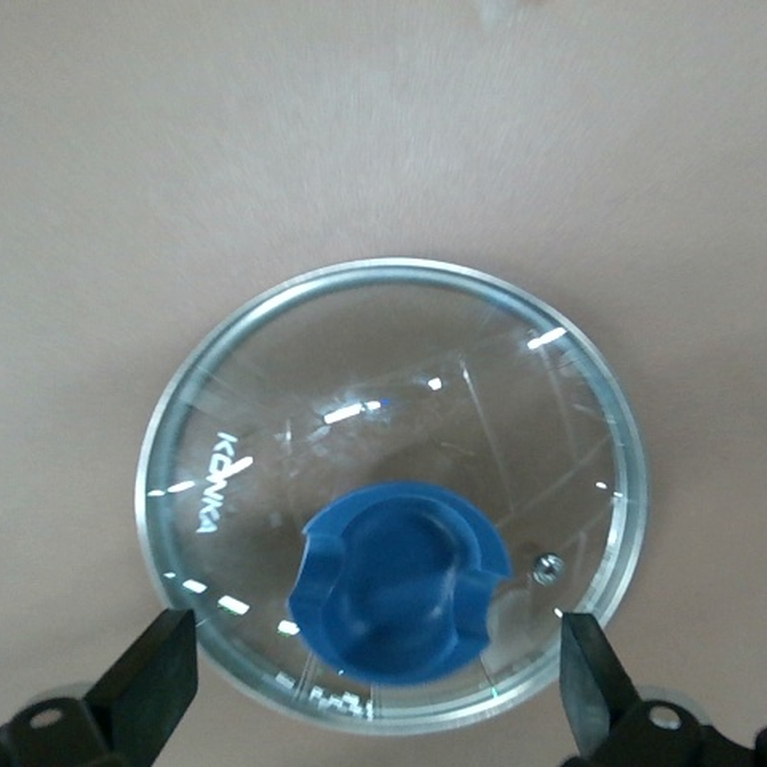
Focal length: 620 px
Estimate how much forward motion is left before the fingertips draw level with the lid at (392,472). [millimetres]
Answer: The lid at (392,472): 50 mm.
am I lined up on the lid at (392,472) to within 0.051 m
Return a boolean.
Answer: True
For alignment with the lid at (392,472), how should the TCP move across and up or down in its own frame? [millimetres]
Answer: Go 1 mm right and 30 mm up.
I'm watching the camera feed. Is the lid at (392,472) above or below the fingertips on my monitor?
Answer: In the picture, the lid at (392,472) is above the fingertips.
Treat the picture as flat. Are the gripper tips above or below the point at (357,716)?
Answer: In the picture, the gripper tips are above the point at (357,716).
